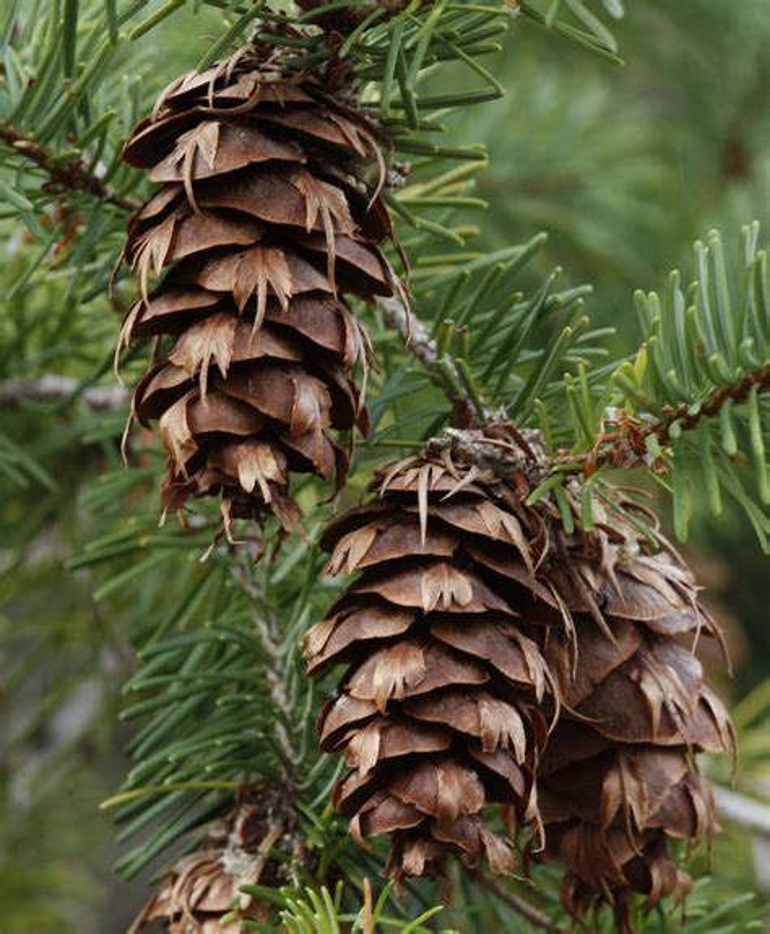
will need to grip the hanging cone at 254,278, how wide is it
Spell it out. Thirty-seven millimetres
What would a ruler say the hanging cone at 254,278 is, lengthwise? Spell it out. Sixty-seven millimetres
Guess how far the hanging cone at 254,278 is from the lens. Spell it out. Two hundred seventy-seven millimetres
